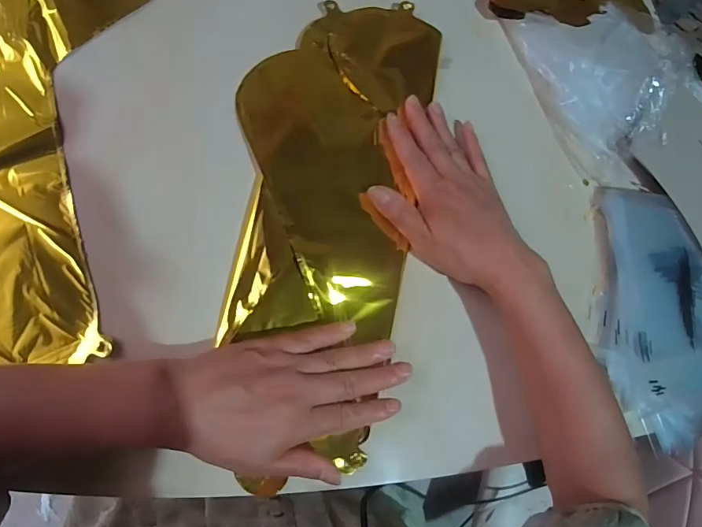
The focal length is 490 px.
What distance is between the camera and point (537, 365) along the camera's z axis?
0.333 meters

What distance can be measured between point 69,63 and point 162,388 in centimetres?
28.1

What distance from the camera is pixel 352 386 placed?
0.317 metres

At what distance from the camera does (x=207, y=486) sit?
11.80 inches

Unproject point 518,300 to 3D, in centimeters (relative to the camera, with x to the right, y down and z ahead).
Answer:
(12.1, 2.5, 33.6)

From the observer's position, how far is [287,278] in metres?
0.344

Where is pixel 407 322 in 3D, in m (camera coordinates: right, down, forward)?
(0.044, 0.045, 0.368)

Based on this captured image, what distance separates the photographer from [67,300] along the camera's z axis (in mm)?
297

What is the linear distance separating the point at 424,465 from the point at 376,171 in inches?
9.28

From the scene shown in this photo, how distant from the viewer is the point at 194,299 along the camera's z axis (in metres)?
0.327

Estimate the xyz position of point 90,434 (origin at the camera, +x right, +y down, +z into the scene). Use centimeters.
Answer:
(-15.7, 9.8, 24.6)

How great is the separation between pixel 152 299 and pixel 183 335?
33 mm

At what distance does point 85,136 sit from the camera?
325 mm

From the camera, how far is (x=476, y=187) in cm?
37.5

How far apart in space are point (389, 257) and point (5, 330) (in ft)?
0.967

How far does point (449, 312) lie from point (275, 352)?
0.146 m

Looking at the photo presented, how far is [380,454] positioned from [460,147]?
263 mm

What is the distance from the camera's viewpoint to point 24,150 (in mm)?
307
